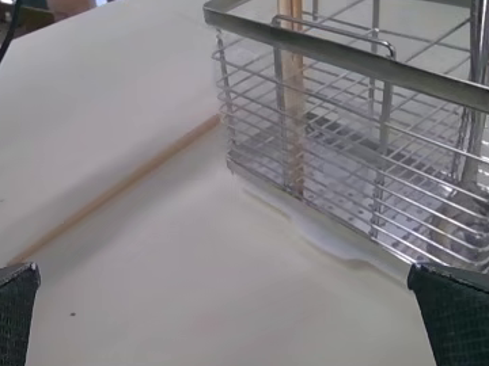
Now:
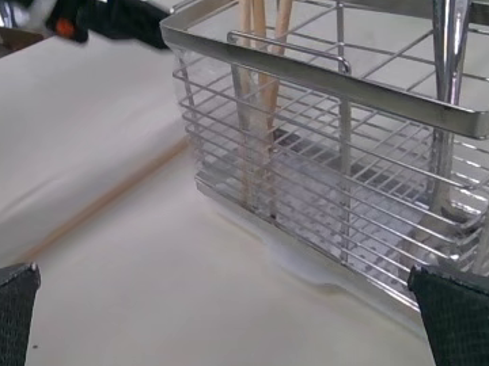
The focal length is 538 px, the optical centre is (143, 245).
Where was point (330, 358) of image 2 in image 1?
[359, 327]
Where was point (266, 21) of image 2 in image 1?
[303, 5]
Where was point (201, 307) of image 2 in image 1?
[233, 279]
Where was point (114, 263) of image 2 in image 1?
[147, 237]
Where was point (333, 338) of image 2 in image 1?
[361, 309]
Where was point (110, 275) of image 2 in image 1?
[143, 248]
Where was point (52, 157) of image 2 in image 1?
[79, 135]
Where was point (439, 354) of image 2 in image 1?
on the gripper
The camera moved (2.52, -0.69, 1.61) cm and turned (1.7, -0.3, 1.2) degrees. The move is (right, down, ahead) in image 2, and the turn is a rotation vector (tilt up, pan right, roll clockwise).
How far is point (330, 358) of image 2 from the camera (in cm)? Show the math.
Match in image 1: (359, 327)
Lens distortion: small
With the camera's turn undone = (359, 327) rotated by (-1.7, 0.3, -1.2) degrees = (365, 339)
Disparity in x = 365 - 330 = 35 px
Pixels from centre = 365 - 143 = 222 px
Depth = (focal length * move right - pixels from centre * move ahead) / disparity = (538 * 2.52 - 222 * 1.61) / 35 = (1355.76 - 357.42) / 35 = 998.34 / 35 = 28.5 cm
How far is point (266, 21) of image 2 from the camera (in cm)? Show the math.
Match in image 1: (303, 5)
Lens distortion: small
With the camera's turn undone = (303, 5) rotated by (-1.7, 0.3, -1.2) degrees = (299, 20)
Disparity in x = 299 - 266 = 33 px
Pixels from centre = 299 - 143 = 156 px
Depth = (focal length * move right - pixels from centre * move ahead) / disparity = (538 * 2.52 - 156 * 1.61) / 33 = (1355.76 - 251.16) / 33 = 1104.6 / 33 = 33.5 cm
